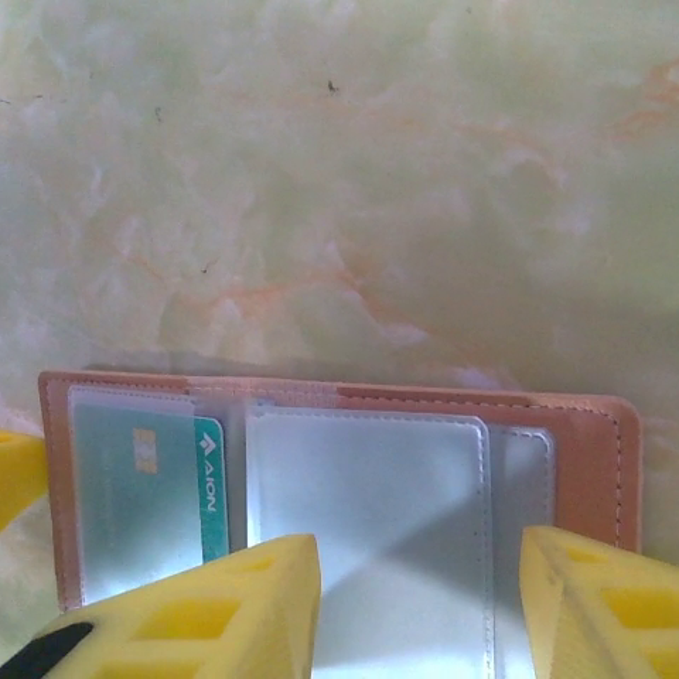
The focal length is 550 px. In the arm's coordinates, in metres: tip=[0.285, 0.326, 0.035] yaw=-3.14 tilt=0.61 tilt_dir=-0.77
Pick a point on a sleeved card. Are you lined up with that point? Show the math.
Sleeved card: pixel (210, 480)
Going straight down, the gripper lands at: (455, 525)
Error right in the image: about -0.058 m
Error up in the image: about 0.004 m
Image right, in the arm's axes = (cos(yaw), sin(yaw)) = (cos(-3.14), sin(-3.14)) = (-1.000, -0.002)
Image up, in the arm's axes = (-sin(yaw), cos(yaw)) = (0.002, -1.000)
Move = error right * image right + error up * image up = -0.058 * (-1.000, -0.002) + 0.004 * (0.002, -1.000) = (0.058, -0.004) m
Target = tip + move = (0.285, 0.326) + (0.058, -0.004) = (0.343, 0.322) m
Distance to move = sqrt(0.058^2 + (-0.004)^2) = 0.058 m
Lined up (within 0.02 m)? 0.058 >= 0.02, so no
